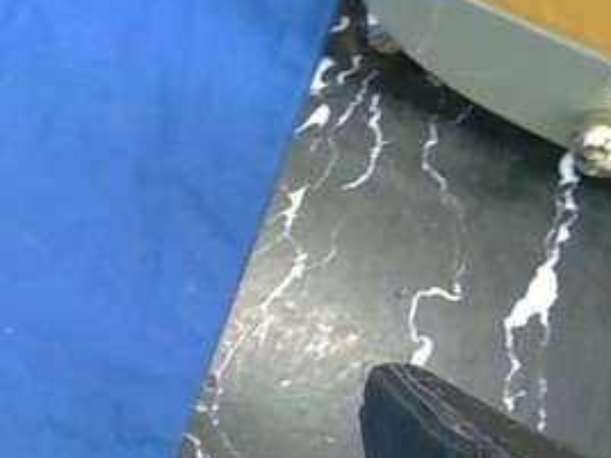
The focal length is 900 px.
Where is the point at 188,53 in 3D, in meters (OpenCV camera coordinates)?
(-0.046, -0.068, 0.352)

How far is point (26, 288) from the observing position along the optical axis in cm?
32.8

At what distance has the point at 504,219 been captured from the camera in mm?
372

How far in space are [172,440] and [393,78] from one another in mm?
168

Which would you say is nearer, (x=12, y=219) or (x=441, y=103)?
(x=12, y=219)

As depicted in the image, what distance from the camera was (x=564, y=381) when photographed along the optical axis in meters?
0.366

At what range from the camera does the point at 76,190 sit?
13.27 inches

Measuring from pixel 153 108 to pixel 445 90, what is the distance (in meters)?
0.117

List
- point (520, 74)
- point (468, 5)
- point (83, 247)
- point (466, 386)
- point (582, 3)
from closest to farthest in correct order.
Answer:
point (582, 3), point (468, 5), point (520, 74), point (83, 247), point (466, 386)

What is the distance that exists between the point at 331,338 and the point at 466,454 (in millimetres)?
247

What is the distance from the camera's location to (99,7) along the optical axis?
13.74 inches

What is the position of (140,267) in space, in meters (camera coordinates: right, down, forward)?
(-0.063, 0.015, 0.337)

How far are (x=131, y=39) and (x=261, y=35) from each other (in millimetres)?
51

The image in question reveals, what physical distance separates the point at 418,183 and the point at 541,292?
6.4 centimetres

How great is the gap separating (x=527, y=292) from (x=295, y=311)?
0.092 metres

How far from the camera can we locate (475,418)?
0.117 m

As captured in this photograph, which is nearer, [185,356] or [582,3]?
[582,3]

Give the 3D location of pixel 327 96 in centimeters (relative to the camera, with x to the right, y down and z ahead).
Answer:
(0.8, -5.2, 36.7)

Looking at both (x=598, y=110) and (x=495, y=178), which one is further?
(x=495, y=178)

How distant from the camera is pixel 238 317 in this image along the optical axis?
0.347m

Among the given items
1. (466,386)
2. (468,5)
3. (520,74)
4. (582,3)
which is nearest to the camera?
(582,3)

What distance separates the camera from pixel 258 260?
353mm

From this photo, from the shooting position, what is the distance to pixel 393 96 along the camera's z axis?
0.372 metres
